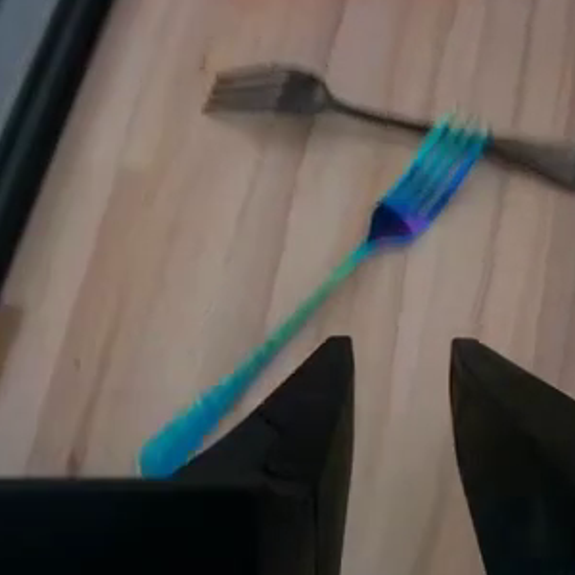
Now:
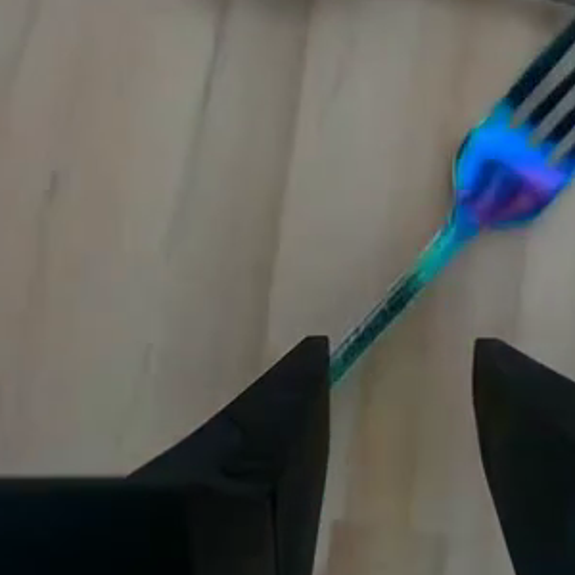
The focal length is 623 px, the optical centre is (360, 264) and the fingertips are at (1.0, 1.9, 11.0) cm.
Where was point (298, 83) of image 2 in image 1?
[295, 181]
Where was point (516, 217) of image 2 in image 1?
[401, 242]
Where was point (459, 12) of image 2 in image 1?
[377, 145]
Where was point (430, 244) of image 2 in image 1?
[355, 255]
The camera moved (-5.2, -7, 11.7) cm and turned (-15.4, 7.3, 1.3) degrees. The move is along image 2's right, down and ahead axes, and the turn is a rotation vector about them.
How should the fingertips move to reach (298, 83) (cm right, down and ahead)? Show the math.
In image 1: (295, 181)
Lens distortion: small
Corrected for the turn = (295, 181) rotated by (15.4, -7.3, -1.3) degrees = (200, -2)
Shift in x = 200 - 298 = -98 px
Pixels from centre = 200 - 360 = -160 px
Depth = (focal length * move right - pixels from centre * move ahead) / shift = (623 * (-5.2) - (-160) * 11.7) / (-98) = (-3239.6 - (-1872)) / (-98) = -1367.6 / (-98) = 14.0 cm
Right of the camera = (x - centre x) * depth / focal length = (298 - 360) * 14.0 / 623 = -1.4 cm
Down from the camera = (y - centre y) * depth / focal length = (83 - 264) * 14.0 / 623 = -4.1 cm
Offset = (right, down, depth) - fingertips = (-1.4, -4.1, 14.0) - (1.0, 1.9, 11.0) = (-2.4, -6.0, 3.0) cm
If I closed now, would that point be between the fingertips? no
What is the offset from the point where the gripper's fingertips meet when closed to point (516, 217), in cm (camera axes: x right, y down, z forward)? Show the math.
In image 1: (401, 242)
Lens distortion: small
Corrected for the turn = (401, 242) rotated by (15.4, -7.3, -1.3) degrees = (319, 68)
Shift in x = 319 - 516 = -197 px
Pixels from centre = 319 - 360 = -41 px
Depth = (focal length * move right - pixels from centre * move ahead) / shift = (623 * (-5.2) - (-41) * 11.7) / (-197) = (-3239.6 - (-479.7)) / (-197) = -2759.9 / (-197) = 14.0 cm
Right of the camera = (x - centre x) * depth / focal length = (516 - 360) * 14.0 / 623 = 3.5 cm
Down from the camera = (y - centre y) * depth / focal length = (217 - 264) * 14.0 / 623 = -1.1 cm
Offset = (right, down, depth) - fingertips = (3.5, -1.1, 14.0) - (1.0, 1.9, 11.0) = (2.5, -3.0, 3.0) cm
If I closed now, would that point be between the fingertips? no
